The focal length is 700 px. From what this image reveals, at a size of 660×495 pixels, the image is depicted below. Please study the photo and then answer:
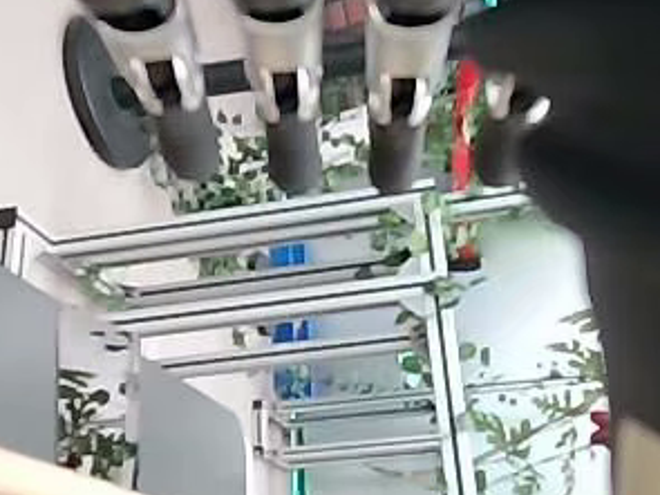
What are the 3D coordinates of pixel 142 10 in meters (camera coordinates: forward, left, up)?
(0.121, 0.029, 0.036)

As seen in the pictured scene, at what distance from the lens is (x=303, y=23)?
0.515 feet

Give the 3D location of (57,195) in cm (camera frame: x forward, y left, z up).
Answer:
(150.7, 54.9, 9.3)

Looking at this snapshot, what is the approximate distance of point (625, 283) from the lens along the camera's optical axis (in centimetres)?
6.2

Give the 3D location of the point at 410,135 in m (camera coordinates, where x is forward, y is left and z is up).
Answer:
(0.178, -0.020, 0.026)

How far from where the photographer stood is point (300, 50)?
0.164 metres

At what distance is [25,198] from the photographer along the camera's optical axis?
139.4 cm

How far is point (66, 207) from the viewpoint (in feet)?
5.013

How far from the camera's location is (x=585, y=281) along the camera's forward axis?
0.069 meters

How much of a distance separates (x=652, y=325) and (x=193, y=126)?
130mm

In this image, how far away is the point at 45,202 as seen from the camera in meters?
1.461

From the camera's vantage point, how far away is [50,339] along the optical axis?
430mm

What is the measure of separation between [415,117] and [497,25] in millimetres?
103

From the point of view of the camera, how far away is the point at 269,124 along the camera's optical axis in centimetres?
18.3
